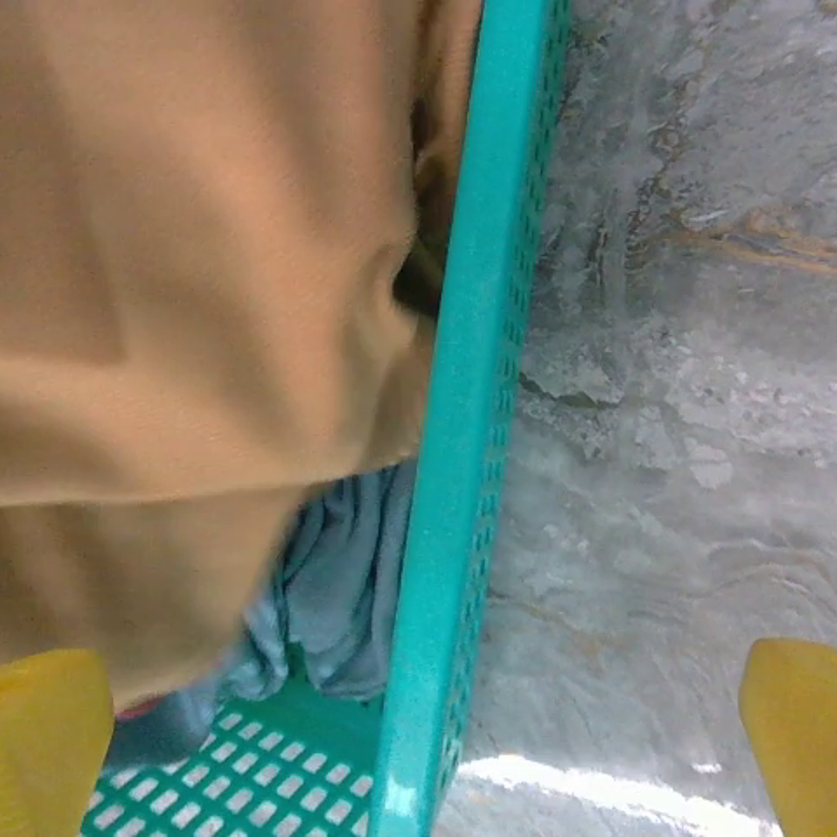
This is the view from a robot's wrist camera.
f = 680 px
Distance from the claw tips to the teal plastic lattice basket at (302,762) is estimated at 179 millimetres.
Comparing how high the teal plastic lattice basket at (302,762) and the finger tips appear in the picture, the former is lower.
